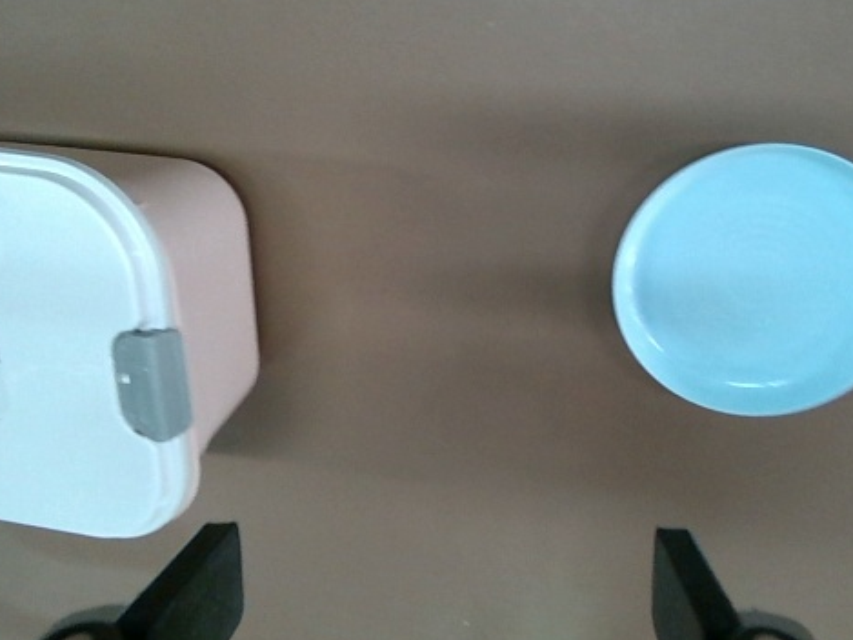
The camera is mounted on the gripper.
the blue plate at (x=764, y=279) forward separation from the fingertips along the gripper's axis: 29.8 cm
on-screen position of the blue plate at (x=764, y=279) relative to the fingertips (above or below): above
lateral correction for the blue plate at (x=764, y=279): right 18.5 cm
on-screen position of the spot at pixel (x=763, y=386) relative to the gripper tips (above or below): above
